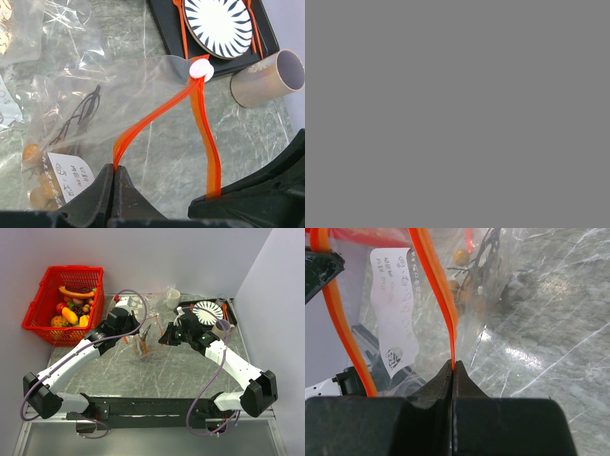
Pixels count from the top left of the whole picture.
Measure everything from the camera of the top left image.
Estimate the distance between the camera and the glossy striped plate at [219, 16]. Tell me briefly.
It's about 57.7 cm away.
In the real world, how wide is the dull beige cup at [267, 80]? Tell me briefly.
Around 7.9 cm across.
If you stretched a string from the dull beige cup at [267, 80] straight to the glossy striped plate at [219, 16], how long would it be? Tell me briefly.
The distance is about 20.7 cm.
